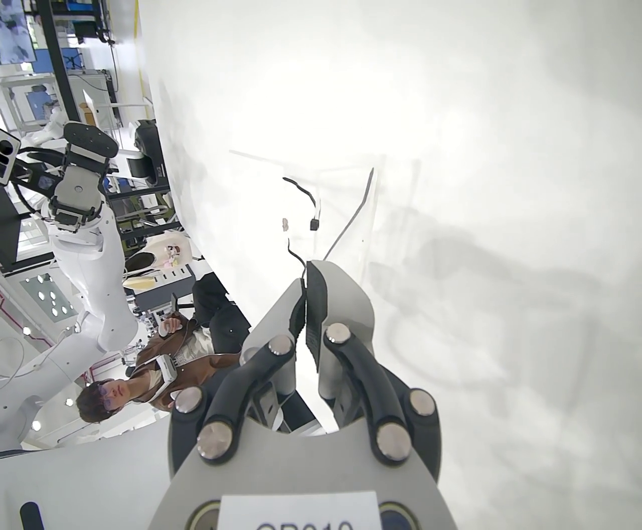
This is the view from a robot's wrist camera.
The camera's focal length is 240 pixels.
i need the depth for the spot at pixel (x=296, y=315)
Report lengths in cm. About 9.9 cm
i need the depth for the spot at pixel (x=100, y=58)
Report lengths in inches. About 126.0 in
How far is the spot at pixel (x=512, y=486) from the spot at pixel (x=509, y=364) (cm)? About 8.1 cm
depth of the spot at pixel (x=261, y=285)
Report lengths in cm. About 30.9 cm
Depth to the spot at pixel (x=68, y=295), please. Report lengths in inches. About 151.9 in
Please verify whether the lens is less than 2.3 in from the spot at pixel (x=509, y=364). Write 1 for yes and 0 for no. 0
